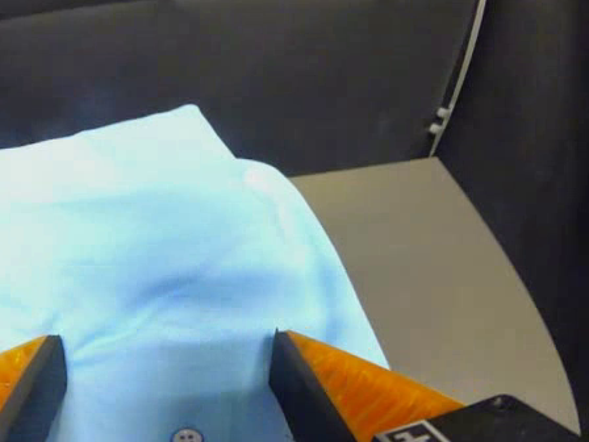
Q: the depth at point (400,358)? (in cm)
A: 16.8cm
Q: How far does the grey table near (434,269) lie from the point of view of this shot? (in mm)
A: 197mm
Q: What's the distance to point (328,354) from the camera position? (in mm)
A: 138mm
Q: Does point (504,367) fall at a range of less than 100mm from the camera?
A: No
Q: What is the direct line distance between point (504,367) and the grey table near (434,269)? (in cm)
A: 6.6cm
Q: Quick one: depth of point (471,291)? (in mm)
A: 190mm
